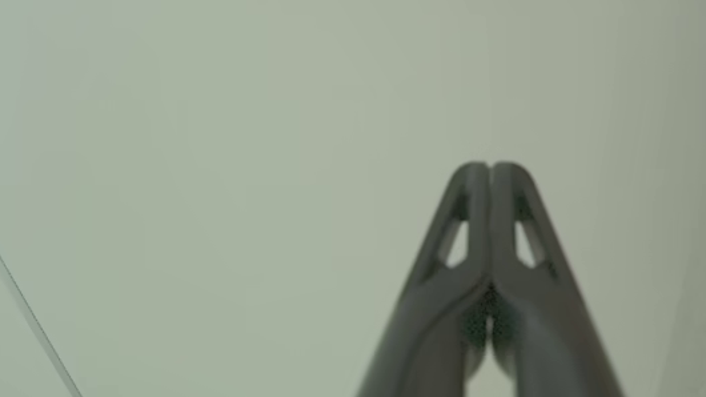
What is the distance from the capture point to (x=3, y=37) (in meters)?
0.825

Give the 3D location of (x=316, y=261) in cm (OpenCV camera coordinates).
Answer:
(-4.9, 8.8, 97.4)

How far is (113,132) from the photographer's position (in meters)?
0.889

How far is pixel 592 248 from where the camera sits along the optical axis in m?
0.862

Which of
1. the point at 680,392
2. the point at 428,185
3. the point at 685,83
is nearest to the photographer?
the point at 680,392

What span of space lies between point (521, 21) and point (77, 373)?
0.998 meters

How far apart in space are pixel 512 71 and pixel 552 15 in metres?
0.081

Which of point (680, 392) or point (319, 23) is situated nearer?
point (680, 392)

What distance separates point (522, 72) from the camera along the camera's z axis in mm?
709

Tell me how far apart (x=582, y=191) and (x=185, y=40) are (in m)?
0.508

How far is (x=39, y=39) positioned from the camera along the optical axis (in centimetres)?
81.4

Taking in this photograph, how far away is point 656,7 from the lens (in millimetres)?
624

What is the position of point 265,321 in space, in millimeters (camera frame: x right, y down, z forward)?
(-130, 189, 1083)

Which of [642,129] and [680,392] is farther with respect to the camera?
[642,129]

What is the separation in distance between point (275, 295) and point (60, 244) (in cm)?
30.9

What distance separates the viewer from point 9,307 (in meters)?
1.164

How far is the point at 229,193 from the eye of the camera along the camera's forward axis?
0.919 meters

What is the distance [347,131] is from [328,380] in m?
0.527

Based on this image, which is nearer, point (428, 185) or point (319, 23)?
point (319, 23)

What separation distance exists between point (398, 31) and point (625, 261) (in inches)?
18.02

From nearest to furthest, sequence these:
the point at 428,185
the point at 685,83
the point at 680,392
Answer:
1. the point at 680,392
2. the point at 685,83
3. the point at 428,185

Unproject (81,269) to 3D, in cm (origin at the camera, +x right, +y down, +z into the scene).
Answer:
(-39.1, 10.1, 107.4)

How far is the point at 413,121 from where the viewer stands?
0.784 metres
